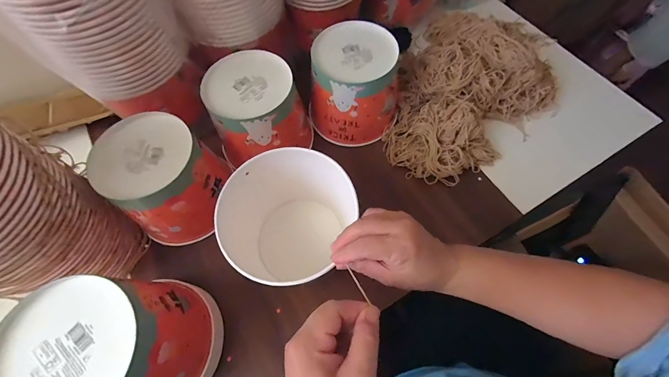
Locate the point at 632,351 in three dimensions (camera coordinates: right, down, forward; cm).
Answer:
(26.8, 14.6, 27.2)

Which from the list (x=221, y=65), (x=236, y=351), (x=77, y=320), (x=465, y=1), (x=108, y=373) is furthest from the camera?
(x=465, y=1)

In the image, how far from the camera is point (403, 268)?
0.283 m

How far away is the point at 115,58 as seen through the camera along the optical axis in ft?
1.237

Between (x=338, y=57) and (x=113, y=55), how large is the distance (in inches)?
11.61

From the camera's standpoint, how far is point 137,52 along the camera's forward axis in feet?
1.271

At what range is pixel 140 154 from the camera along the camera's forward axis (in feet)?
1.295

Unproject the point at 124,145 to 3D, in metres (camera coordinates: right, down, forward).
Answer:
(-0.275, -0.056, 0.396)

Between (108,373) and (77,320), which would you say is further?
(77,320)

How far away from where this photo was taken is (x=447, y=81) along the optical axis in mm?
511

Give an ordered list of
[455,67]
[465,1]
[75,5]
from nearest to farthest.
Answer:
[75,5] < [455,67] < [465,1]

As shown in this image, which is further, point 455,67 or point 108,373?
point 455,67

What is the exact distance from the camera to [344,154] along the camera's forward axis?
536mm

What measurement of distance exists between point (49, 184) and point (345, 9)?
1.622ft

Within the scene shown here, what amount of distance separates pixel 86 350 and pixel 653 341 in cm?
49.8

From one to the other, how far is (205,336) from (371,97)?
15.44 inches

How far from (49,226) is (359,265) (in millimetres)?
344

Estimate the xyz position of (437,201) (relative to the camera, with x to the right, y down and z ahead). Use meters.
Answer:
(0.167, 0.020, 0.488)

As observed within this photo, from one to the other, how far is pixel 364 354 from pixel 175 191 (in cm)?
30.9

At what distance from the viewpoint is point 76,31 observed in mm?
337

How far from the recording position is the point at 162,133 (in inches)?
16.06

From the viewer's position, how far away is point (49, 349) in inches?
10.64

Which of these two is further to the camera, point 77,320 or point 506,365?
point 506,365
